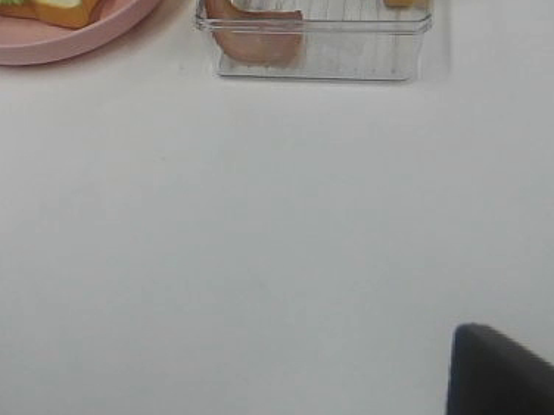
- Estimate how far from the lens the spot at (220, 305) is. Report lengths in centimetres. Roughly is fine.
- Roughly 37 centimetres.
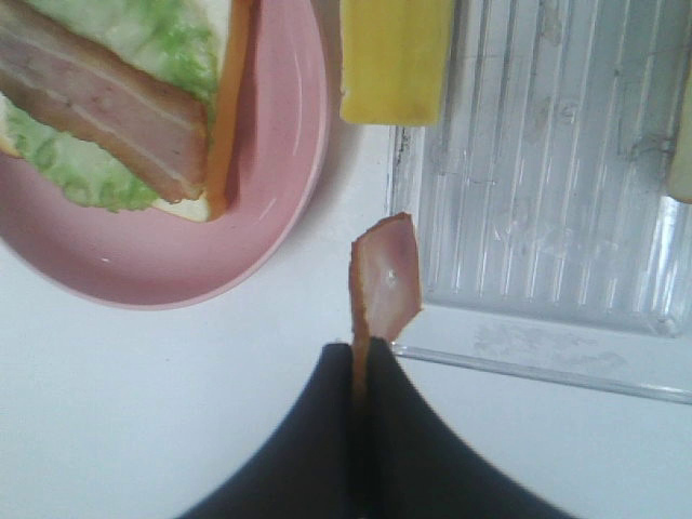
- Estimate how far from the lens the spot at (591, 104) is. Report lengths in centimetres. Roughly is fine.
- Roughly 22 centimetres.
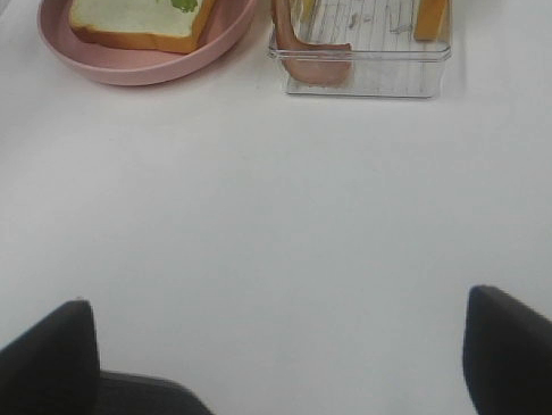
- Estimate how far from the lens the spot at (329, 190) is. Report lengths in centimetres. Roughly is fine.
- Roughly 40 centimetres.
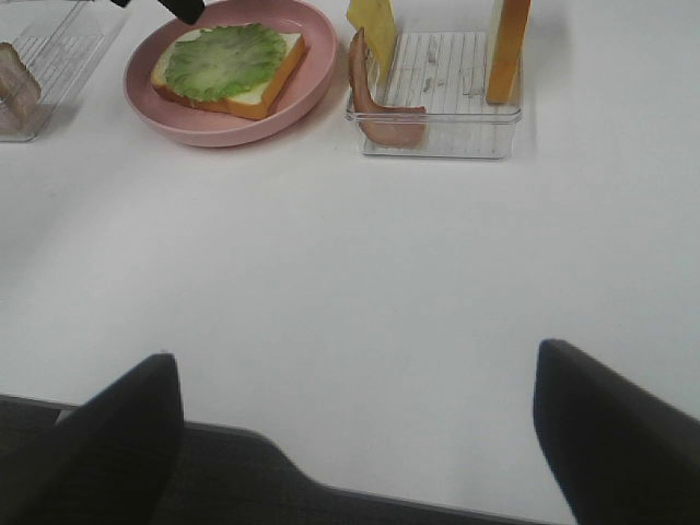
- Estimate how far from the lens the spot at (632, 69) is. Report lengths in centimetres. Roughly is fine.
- Roughly 48 centimetres.
